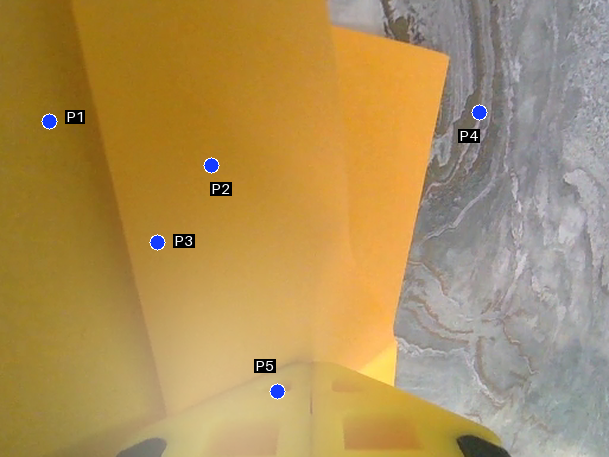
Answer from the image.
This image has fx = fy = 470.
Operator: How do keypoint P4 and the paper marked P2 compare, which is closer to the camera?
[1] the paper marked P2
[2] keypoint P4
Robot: 1
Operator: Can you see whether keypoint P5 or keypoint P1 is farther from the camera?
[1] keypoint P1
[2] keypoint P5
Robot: 2
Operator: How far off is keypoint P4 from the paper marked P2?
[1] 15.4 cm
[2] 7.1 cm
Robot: 2
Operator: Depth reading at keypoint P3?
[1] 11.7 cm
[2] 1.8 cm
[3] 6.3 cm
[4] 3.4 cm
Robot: 3
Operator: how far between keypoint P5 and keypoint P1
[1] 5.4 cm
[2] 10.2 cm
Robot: 1
